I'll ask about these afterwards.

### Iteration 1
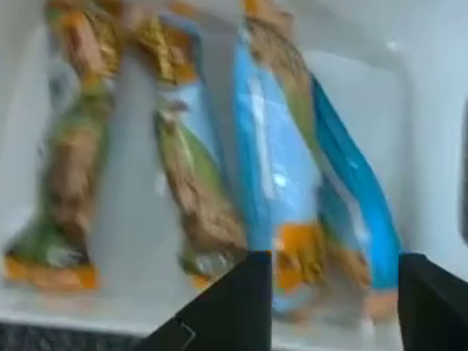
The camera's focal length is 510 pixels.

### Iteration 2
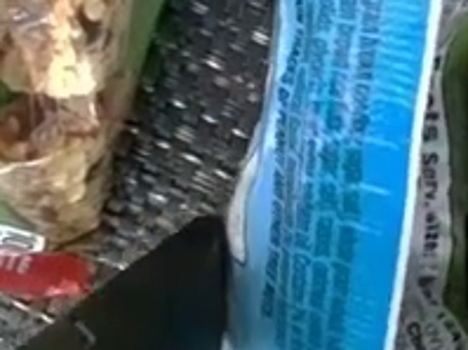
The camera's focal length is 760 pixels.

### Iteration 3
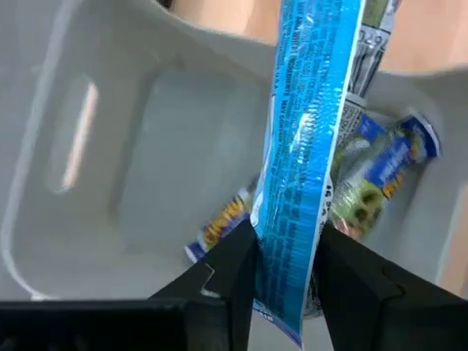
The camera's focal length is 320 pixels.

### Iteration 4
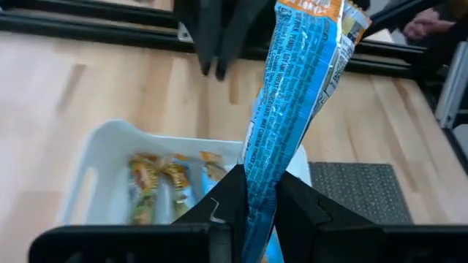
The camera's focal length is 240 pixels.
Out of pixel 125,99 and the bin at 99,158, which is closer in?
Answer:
the bin at 99,158
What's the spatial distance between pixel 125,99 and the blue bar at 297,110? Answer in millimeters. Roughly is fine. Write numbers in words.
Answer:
two hundred ninety-five millimetres
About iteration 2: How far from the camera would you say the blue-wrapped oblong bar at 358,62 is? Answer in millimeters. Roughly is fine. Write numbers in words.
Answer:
seventy-one millimetres
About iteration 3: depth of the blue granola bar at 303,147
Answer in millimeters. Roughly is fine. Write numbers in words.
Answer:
seventy-five millimetres
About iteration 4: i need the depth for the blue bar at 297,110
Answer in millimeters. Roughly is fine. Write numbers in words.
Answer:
eighty-one millimetres
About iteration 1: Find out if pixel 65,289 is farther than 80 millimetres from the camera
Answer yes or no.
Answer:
yes
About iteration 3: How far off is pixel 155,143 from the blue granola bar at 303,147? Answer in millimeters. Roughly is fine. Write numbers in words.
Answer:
one hundred fifty-three millimetres
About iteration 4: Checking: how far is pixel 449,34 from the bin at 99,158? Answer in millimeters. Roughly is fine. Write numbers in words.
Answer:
five hundred thirty millimetres
